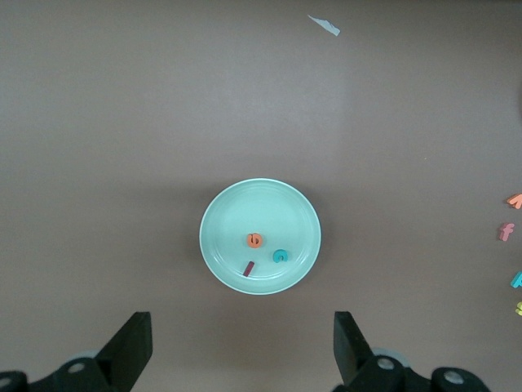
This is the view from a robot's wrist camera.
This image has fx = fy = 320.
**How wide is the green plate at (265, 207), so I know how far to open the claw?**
19.6 centimeters

